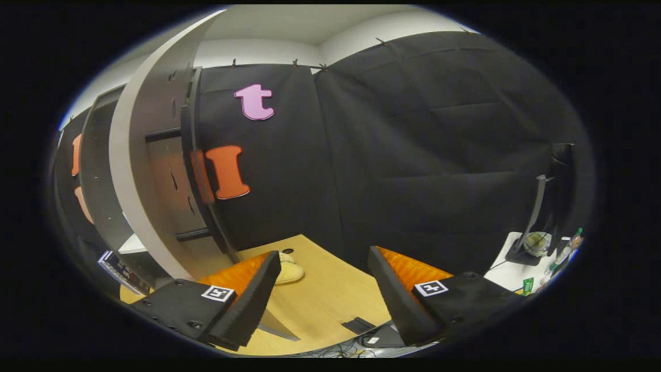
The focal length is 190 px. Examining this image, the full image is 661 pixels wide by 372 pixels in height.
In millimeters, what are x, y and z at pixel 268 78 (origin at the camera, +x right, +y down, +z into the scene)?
(-378, -781, 962)

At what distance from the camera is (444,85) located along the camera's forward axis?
68.6cm

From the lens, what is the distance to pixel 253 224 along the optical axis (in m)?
0.937

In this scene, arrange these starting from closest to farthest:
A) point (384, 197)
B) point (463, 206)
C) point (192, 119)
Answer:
point (192, 119) → point (463, 206) → point (384, 197)

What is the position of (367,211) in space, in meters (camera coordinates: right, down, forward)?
(0.230, 0.178, 1.151)

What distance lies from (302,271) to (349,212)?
0.682m

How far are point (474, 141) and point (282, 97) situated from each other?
108.9 centimetres

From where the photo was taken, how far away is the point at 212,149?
0.794m

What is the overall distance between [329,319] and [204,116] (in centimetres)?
111.7

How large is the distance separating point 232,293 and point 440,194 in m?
0.966

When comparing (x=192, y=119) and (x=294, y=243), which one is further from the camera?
(x=294, y=243)

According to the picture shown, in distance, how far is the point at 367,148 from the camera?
108.5 cm

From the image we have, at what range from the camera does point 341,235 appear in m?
1.276

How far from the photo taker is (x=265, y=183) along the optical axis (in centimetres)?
97.0

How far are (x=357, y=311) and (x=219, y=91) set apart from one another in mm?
1281

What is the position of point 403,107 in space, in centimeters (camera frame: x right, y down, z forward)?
(39.7, -48.8, 88.8)

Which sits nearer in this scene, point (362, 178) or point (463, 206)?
point (463, 206)

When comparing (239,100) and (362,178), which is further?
(362,178)

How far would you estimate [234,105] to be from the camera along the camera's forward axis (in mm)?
843

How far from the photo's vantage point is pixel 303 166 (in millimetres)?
1102

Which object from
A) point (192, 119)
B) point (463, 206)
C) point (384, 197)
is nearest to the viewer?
point (192, 119)

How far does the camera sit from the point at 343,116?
115.3cm

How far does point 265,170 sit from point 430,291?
3.258 ft
